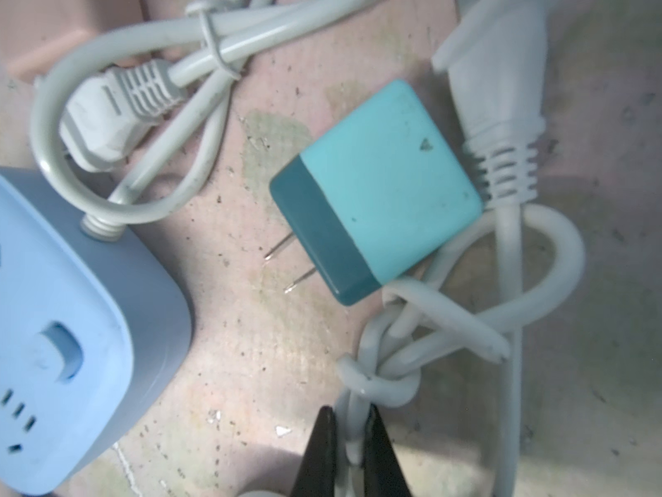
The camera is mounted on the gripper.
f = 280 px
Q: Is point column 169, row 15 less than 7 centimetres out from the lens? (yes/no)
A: No.
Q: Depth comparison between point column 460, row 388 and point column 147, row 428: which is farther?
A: Point column 147, row 428.
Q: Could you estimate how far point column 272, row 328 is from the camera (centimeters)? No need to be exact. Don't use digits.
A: Eleven centimetres.
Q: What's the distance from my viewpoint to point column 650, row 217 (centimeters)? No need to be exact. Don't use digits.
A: Eight centimetres.
